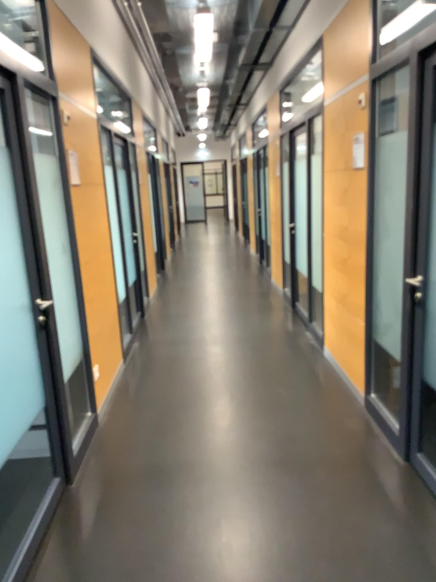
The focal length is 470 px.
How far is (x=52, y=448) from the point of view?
7.73 ft

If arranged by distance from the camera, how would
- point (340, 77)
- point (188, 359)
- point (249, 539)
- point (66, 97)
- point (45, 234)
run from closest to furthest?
point (249, 539) → point (45, 234) → point (66, 97) → point (340, 77) → point (188, 359)

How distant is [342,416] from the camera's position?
3111 millimetres

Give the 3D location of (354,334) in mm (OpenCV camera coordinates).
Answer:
(938, 339, 3242)

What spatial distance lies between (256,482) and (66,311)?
1.40 meters

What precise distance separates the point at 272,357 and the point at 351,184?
5.65 ft

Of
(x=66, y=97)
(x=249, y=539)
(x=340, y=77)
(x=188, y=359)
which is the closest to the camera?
(x=249, y=539)

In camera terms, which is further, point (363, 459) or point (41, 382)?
point (363, 459)

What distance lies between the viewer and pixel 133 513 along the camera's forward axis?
227 centimetres

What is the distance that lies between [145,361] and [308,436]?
1885 mm

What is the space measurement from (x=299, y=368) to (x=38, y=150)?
2589 millimetres

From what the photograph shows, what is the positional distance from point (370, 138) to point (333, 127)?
765 millimetres

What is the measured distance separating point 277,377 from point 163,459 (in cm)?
134

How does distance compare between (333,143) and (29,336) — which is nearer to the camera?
(29,336)

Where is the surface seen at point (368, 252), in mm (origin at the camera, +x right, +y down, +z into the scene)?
(943, -201, 2965)

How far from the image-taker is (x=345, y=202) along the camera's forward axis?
3.38 meters

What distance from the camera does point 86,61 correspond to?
3502 millimetres

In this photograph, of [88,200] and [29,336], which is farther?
[88,200]

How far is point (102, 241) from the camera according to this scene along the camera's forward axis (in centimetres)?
364

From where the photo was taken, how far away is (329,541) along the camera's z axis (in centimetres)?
204

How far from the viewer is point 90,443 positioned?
295 centimetres

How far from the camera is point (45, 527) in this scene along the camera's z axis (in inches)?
85.7

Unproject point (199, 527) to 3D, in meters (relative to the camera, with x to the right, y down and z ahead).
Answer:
(-0.08, 1.10, 2.15)
